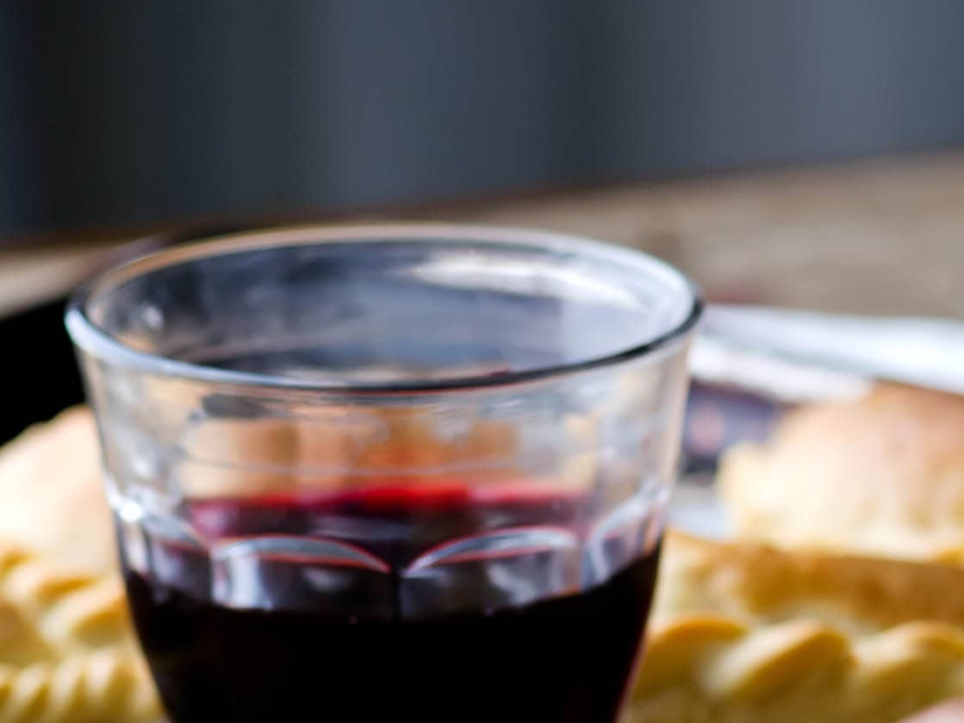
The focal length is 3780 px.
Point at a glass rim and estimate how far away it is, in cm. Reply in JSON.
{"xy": [361, 233], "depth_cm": 56.5}
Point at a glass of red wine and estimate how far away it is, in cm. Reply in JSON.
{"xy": [394, 551], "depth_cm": 50.3}
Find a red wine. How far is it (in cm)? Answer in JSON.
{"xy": [398, 687], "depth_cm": 50.6}
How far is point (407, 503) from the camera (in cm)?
50.3
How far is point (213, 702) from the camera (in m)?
0.517
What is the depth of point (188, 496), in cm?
50.9
